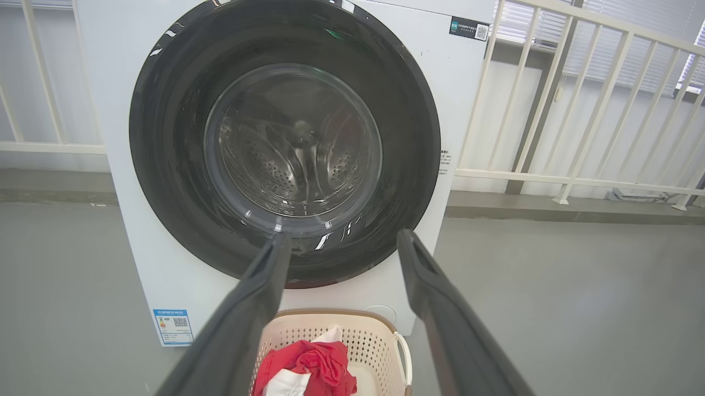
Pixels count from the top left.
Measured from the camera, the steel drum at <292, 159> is forty-nine centimetres away.
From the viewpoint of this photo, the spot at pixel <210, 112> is forty-one centimetres away.
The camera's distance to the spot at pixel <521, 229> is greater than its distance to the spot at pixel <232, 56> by one hundred centimetres.
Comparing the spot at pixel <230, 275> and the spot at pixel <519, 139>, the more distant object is the spot at pixel <519, 139>.
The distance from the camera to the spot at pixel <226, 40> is thirty-five centimetres.
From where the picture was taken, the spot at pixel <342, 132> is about forty-seven centimetres away.
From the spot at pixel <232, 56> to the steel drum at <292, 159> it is nineteen centimetres.
